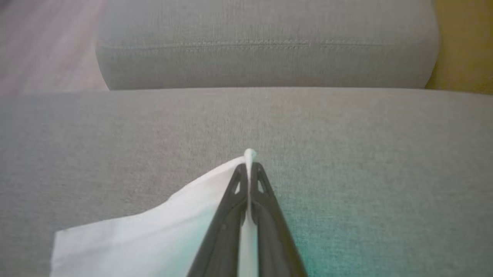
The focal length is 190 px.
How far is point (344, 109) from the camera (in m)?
0.164
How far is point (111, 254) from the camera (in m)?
0.114
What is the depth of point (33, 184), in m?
0.144
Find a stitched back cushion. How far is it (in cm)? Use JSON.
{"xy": [265, 46], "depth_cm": 24.8}
